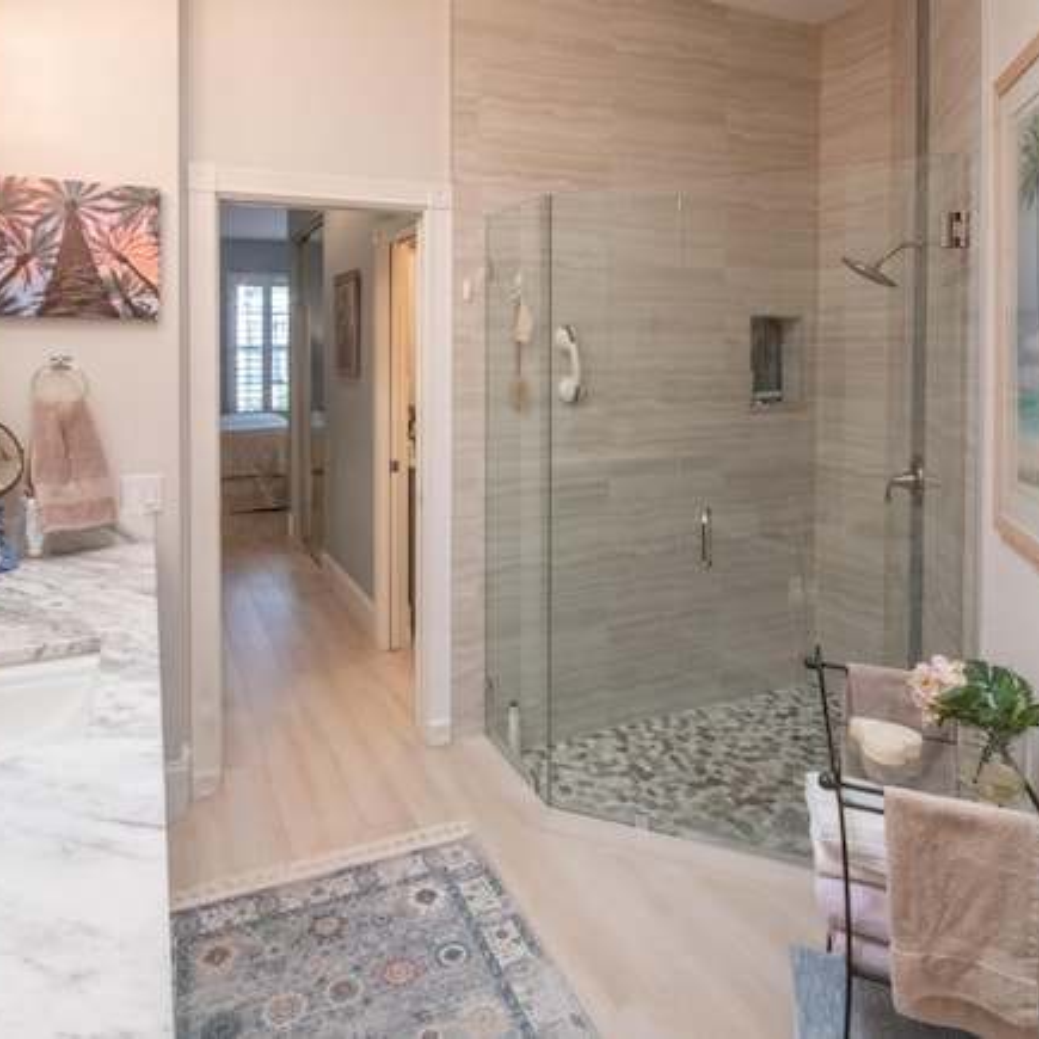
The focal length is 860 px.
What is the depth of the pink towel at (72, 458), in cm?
244.8
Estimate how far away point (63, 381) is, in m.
2.518
